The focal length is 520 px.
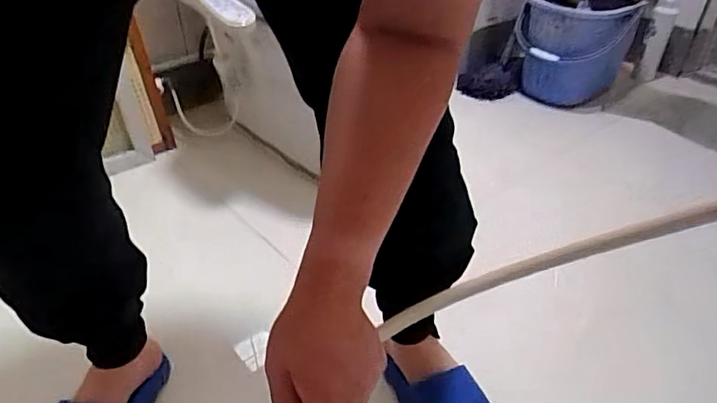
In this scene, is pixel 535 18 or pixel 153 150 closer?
pixel 153 150

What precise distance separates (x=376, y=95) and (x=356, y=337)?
0.613 ft

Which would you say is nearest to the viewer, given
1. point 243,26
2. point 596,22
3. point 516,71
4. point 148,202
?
point 243,26

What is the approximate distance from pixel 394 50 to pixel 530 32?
1.540 m

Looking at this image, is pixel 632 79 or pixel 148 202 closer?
pixel 148 202

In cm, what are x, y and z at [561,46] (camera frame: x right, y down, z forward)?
(64.4, -49.0, 168.0)

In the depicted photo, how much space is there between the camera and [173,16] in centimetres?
153.3

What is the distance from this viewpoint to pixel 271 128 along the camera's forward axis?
4.514 ft

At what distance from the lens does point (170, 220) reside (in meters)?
1.382

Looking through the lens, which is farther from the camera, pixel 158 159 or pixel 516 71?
pixel 516 71

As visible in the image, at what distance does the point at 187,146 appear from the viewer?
149.3 centimetres

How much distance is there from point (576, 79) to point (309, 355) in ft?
5.181

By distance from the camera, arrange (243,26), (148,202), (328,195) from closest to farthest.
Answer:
(328,195), (243,26), (148,202)

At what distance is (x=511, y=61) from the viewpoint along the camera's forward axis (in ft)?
6.264

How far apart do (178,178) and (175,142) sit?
0.112 m

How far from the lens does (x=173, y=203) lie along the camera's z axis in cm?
140.5

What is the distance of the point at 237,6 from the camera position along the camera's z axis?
3.532ft

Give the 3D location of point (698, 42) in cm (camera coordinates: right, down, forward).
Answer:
(122.3, -56.8, 190.6)

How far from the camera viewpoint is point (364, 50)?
42.1 centimetres

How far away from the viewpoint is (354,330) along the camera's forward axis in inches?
15.34

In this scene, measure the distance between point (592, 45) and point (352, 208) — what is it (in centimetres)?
150.8

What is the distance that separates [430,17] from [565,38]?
148.3 centimetres

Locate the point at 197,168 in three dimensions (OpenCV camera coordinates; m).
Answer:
(-0.454, -0.090, 1.474)
